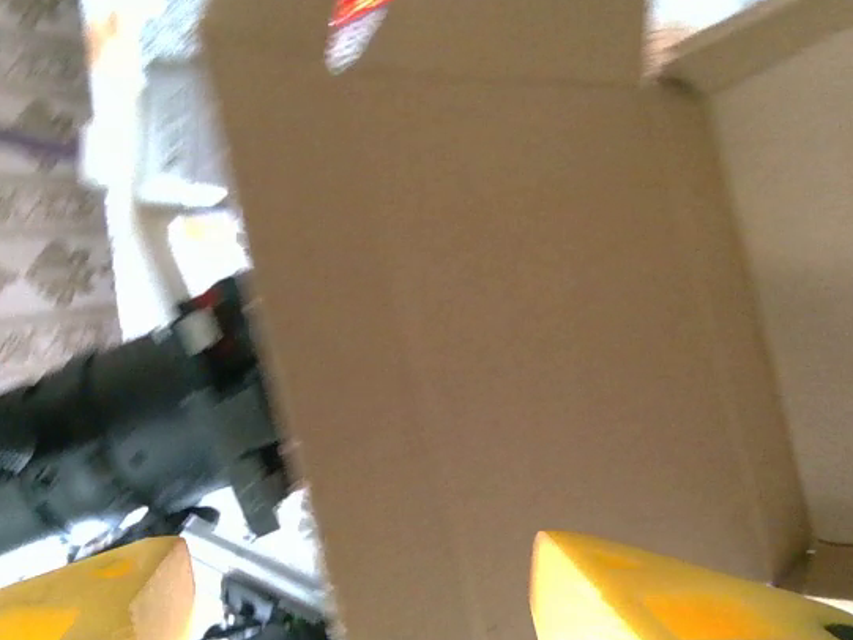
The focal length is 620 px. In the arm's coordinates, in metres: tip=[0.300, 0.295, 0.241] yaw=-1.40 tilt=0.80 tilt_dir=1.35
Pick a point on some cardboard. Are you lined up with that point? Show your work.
Cardboard: pixel (516, 349)
Spot straight below the gripper: (669, 382)
Error right in the picture ≈ -0.019 m
Error up in the picture ≈ 0.019 m
Picture right, in the arm's axes = (cos(yaw), sin(yaw)) = (cos(-1.40), sin(-1.40)) = (0.170, -0.985)
Picture up, in the arm's axes = (-sin(yaw), cos(yaw)) = (0.985, 0.170)
Move = error right * picture right + error up * picture up = -0.019 * (0.170, -0.985) + 0.019 * (0.985, 0.170) = (0.015, 0.022) m
New position = tip + move = (0.300, 0.295) + (0.015, 0.022) = (0.315, 0.317) m
Distance to move = sqrt(0.015^2 + 0.022^2) = 0.027 m
Lined up (within 0.02 m)? 0.027 >= 0.02, so no
